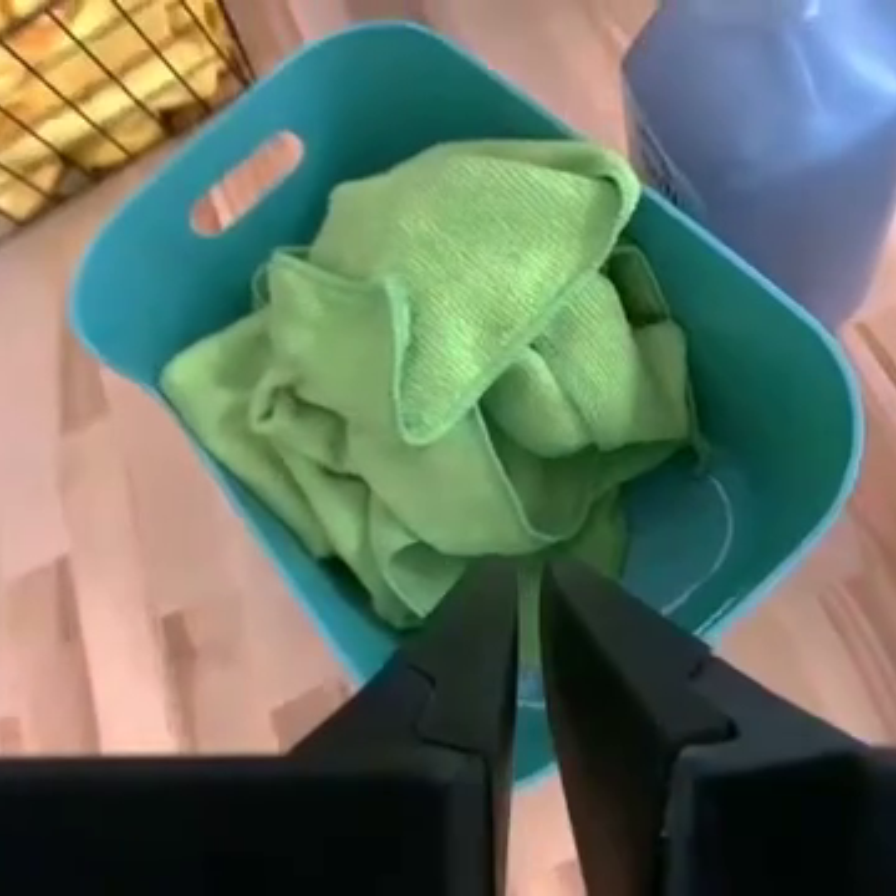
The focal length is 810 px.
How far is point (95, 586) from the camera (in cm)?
41.8
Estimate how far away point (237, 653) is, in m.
0.383
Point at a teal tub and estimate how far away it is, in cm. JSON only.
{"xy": [379, 95], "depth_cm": 35.0}
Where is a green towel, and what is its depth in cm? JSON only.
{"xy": [439, 396], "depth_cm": 26.2}
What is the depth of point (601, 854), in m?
0.078
